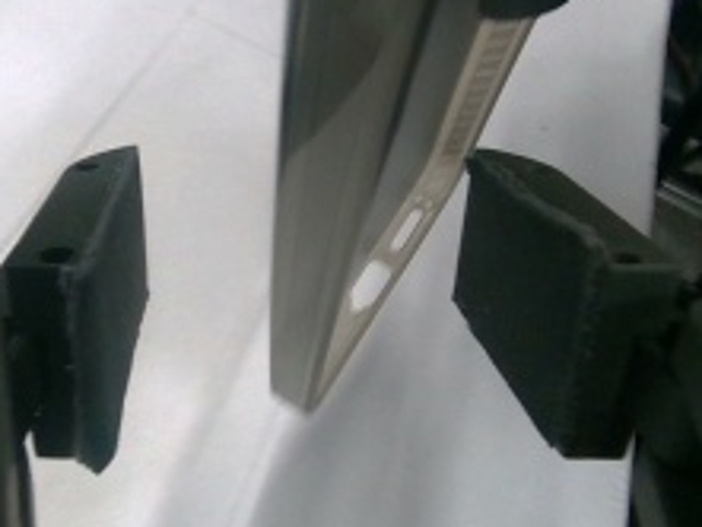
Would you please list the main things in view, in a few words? Black gripper jaws, grey slotted object, white surface.
camera to the spot at (668, 471) distance pls
In cm, please. Answer in a sentence. From where the picture was taken, the spot at (668, 471) is about 8.5 centimetres away.
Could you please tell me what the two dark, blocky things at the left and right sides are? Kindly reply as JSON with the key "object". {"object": "gripper jaws"}
Depth reading at the spot located at (389, 90)? In cm, please. Answer in a sentence. The depth at the spot located at (389, 90) is 10.2 centimetres.
Now find how far the spot located at (389, 90) is from the spot at (528, 128). In cm, please. Answer in a sentence. Going straight from the spot at (528, 128) to the spot located at (389, 90) covers 20.9 centimetres.
How far is the spot at (528, 128) from me, looking through this camera? In cm, please. Answer in a sentence. The picture puts the spot at (528, 128) at a depth of 29.7 centimetres.
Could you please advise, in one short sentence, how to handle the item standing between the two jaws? Please close the jaws gently on its opposite sides and keep it upright while lifting.
